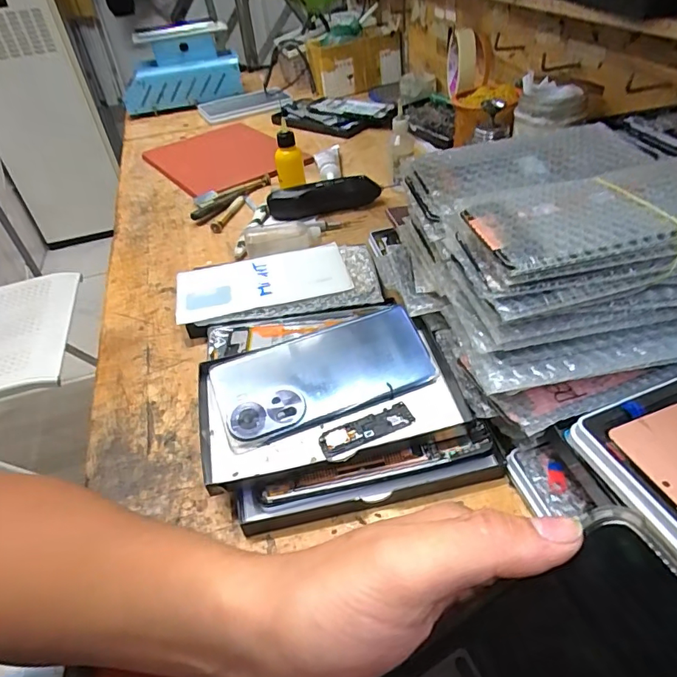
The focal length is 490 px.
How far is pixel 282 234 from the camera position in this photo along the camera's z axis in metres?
0.539

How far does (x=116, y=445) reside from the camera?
370mm

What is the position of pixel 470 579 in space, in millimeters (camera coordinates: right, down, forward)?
(42, 78, 157)

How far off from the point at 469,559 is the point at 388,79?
3.191ft

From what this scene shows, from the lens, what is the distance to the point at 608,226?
0.900 ft

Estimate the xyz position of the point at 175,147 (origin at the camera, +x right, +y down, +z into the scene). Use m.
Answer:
(-0.275, -0.321, 0.819)

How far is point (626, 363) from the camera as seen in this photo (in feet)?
0.981

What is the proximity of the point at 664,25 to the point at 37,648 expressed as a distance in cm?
56.2

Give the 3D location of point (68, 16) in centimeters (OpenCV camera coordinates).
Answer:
(-89.5, -106.8, 161.3)

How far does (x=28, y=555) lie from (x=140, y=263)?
1.280 ft

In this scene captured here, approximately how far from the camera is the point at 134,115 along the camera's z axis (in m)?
0.944

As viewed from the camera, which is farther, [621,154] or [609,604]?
[621,154]

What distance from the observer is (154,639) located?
0.668 feet

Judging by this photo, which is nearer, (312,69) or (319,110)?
(319,110)

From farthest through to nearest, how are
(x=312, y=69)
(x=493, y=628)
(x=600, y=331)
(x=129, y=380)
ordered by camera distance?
(x=312, y=69) > (x=129, y=380) > (x=600, y=331) > (x=493, y=628)

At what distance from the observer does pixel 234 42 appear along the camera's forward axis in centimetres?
131.9

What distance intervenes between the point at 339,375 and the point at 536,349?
0.143 metres

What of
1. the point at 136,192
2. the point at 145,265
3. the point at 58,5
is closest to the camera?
the point at 145,265

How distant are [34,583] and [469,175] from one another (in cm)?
35.5

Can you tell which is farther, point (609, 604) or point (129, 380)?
point (129, 380)

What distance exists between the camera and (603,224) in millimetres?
276

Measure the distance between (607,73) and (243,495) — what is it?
1.742 feet

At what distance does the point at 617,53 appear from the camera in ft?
1.570
